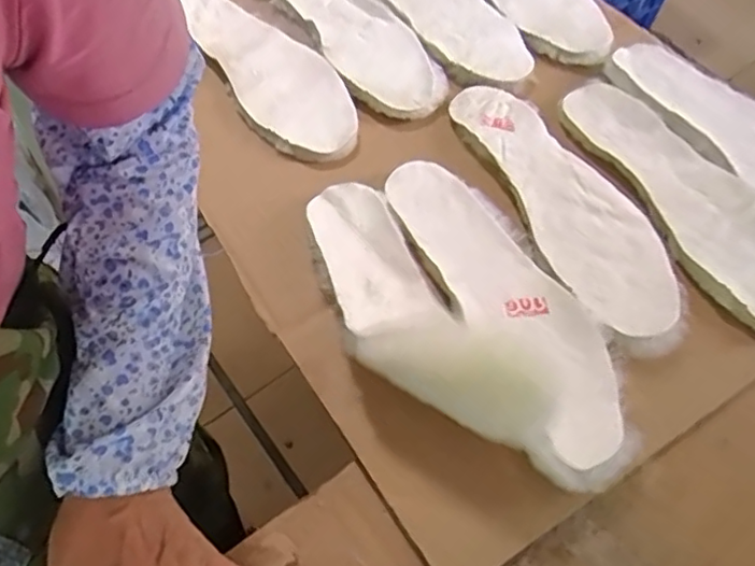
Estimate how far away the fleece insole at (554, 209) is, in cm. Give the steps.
Opposite edges: (459, 92), (678, 328)
Actual size ≈ 27.4 cm
Size in pixels = √((678 - 459)² + (328 - 92)²) = 322 px
Focal length ≈ 650 px
Distance = focal length · actual size / size in pixels = 650 · 27.4 / 322 = 55.3 cm
